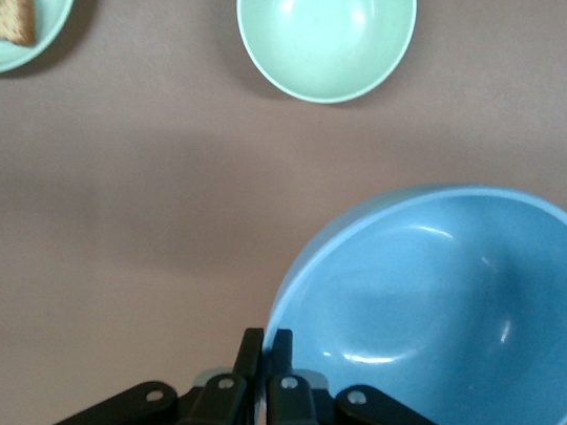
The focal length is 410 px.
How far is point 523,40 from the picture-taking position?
361mm

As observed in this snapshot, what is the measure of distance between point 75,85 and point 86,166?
0.074 m

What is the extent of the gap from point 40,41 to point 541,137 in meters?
0.464

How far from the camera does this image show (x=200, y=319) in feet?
1.450

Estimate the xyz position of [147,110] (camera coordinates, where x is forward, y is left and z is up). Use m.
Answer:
(0.378, 0.126, 0.094)

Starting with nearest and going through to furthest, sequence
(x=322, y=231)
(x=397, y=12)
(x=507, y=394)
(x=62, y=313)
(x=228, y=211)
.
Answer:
(x=322, y=231), (x=507, y=394), (x=397, y=12), (x=228, y=211), (x=62, y=313)

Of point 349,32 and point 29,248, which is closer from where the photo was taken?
point 349,32

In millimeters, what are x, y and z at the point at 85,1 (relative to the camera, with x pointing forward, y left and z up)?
(351, 170, 181)

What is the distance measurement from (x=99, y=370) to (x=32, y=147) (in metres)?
0.253

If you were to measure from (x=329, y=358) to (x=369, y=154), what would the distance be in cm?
24.3

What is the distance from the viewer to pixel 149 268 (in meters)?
0.424

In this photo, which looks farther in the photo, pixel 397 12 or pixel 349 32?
pixel 349 32

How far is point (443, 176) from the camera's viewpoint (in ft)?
1.304

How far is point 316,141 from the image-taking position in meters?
0.387

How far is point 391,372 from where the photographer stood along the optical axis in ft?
0.648

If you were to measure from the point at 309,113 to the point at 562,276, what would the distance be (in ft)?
0.874

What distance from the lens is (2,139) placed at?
38.5cm

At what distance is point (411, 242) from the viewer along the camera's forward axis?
0.592 ft

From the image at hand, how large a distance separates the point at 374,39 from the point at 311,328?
0.259 m

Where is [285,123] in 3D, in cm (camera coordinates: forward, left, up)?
(38.2, -0.2, 8.4)

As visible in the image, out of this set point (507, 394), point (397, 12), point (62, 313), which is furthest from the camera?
point (62, 313)

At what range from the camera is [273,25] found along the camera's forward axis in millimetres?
342

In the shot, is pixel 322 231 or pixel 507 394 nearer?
pixel 322 231
